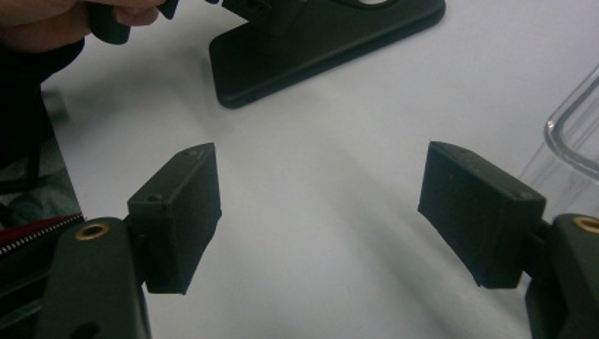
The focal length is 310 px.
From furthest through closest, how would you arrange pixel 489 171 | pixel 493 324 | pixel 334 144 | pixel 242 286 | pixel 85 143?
pixel 85 143, pixel 334 144, pixel 242 286, pixel 493 324, pixel 489 171

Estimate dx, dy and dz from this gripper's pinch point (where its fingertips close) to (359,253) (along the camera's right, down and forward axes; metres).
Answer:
(0.020, 0.033, 0.033)

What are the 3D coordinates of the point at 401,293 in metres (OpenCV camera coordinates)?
(0.044, 0.054, 0.132)

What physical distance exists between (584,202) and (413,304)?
83 millimetres

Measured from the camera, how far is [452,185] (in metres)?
0.089

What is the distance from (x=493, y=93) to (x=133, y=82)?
0.892ft

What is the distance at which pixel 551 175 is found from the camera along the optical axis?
0.136m

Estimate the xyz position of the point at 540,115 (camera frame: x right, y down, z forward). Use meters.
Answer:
(0.120, -0.027, 0.152)

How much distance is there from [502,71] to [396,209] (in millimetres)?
101

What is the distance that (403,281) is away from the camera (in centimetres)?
13.4

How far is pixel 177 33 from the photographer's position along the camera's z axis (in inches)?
11.18

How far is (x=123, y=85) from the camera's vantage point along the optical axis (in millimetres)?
269

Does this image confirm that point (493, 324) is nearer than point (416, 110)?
Yes

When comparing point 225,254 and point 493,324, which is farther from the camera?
point 225,254

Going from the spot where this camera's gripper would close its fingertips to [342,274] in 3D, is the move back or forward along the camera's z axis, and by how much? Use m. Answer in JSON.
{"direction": "forward", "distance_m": 0.030}

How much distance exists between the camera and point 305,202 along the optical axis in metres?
0.166

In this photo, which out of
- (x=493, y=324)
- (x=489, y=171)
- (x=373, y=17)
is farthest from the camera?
(x=373, y=17)

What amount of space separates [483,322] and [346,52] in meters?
0.164

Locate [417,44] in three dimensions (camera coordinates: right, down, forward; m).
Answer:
(0.076, -0.080, 0.197)

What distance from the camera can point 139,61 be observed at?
0.279 metres

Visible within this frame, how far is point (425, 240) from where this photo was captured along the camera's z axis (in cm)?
13.9

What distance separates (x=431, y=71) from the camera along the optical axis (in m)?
0.184

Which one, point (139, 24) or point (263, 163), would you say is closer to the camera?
point (263, 163)

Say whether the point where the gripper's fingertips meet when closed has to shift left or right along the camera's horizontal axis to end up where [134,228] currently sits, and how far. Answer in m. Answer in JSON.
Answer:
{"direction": "left", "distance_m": 0.047}

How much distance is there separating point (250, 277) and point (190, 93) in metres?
0.152

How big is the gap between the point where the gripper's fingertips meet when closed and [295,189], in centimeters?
6.0

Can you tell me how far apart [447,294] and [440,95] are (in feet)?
0.351
